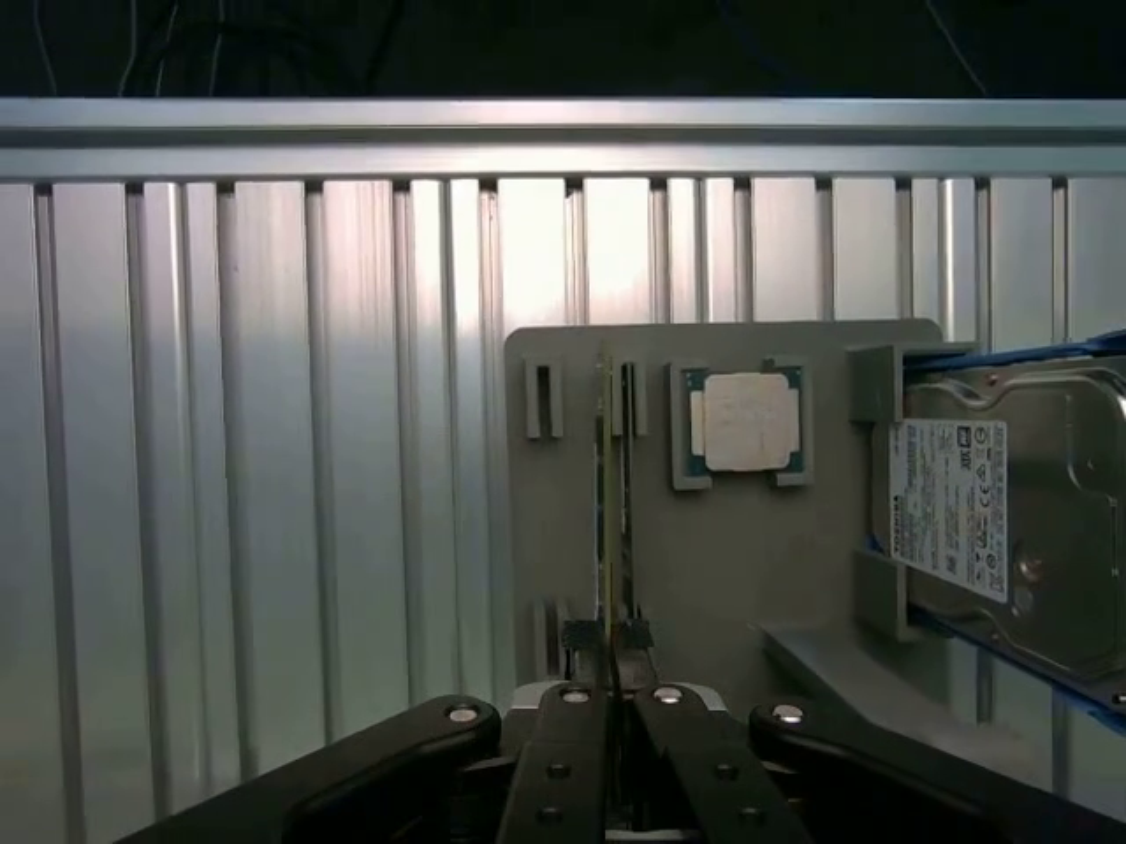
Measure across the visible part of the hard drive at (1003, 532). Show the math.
True span ≈ 10.0 cm
Edge pixels: (1003, 366), (1003, 656)
Apparent span = 656 - 366 = 290 px
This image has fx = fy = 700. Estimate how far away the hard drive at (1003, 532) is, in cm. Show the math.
Depth = focal length * true span / apparent span = 700 * 10.0 / 290 = 24.1 cm
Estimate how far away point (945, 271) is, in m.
0.34
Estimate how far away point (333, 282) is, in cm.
31.9
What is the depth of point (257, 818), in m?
0.08
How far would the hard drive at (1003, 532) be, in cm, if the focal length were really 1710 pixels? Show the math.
Depth = focal length * true span / apparent span = 1710 * 10.0 / 290 = 59.0 cm
